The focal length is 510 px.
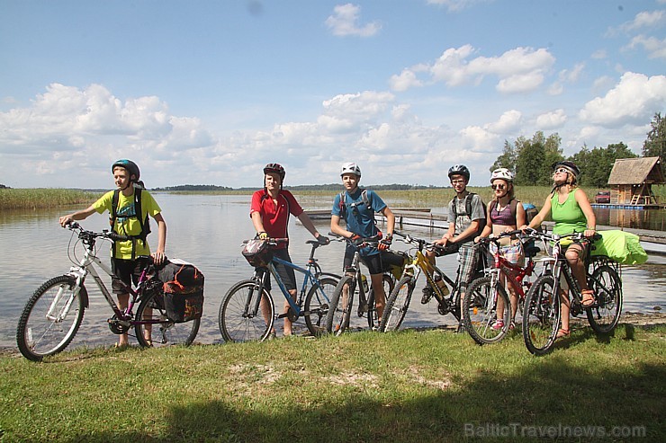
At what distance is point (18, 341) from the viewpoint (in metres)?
4.56

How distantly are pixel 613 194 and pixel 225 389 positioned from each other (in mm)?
65324

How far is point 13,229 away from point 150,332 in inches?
866

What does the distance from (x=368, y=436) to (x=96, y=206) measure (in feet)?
12.2

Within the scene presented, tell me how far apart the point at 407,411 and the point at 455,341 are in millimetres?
1963

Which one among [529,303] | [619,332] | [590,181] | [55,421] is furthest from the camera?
[590,181]

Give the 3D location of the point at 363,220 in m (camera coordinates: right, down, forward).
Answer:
(0.37, -0.01, 6.14)

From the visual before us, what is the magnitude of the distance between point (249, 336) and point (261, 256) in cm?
108

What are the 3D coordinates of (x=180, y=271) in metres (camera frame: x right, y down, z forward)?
(-1.57, 0.52, 5.23)

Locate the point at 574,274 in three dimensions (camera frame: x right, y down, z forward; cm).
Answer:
(251, 55, 527)

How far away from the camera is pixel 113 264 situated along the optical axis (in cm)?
536

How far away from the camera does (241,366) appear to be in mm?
4570

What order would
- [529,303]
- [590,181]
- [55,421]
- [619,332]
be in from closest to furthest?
1. [55,421]
2. [529,303]
3. [619,332]
4. [590,181]

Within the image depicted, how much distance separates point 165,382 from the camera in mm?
4121

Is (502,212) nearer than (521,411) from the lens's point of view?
No

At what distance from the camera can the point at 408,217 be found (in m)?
29.2

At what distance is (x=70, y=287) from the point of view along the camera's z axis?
16.2ft

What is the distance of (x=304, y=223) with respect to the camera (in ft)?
21.1

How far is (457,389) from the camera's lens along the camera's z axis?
405 centimetres

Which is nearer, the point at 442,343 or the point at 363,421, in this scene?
the point at 363,421

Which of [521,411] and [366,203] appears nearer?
[521,411]

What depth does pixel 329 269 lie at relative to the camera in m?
13.6

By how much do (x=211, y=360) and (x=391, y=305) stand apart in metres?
2.10
